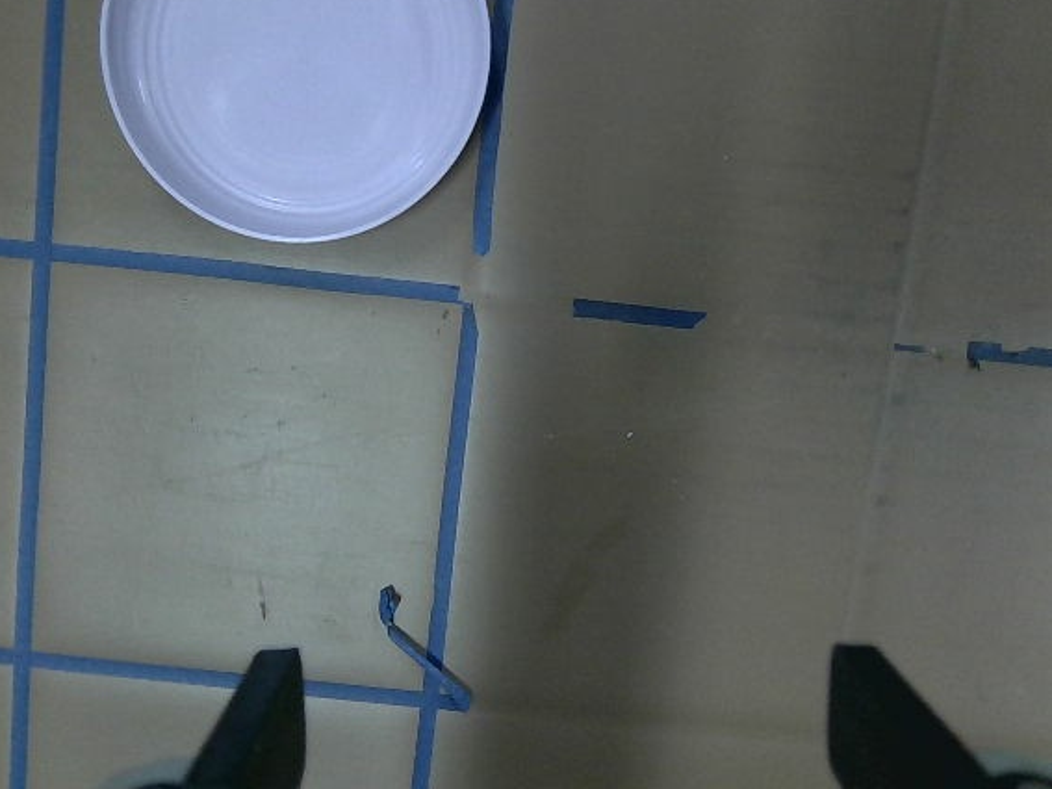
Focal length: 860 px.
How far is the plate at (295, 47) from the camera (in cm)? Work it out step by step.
Actual size ≈ 19.7 cm
Opposite edges: (102, 69), (487, 69)
Apparent size = 487 - 102 = 385 px
Depth = focal length × actual size / apparent size = 860 × 19.7 / 385 = 44.0 cm
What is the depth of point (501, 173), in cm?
47.1
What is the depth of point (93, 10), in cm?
46.1
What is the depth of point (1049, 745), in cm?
51.2
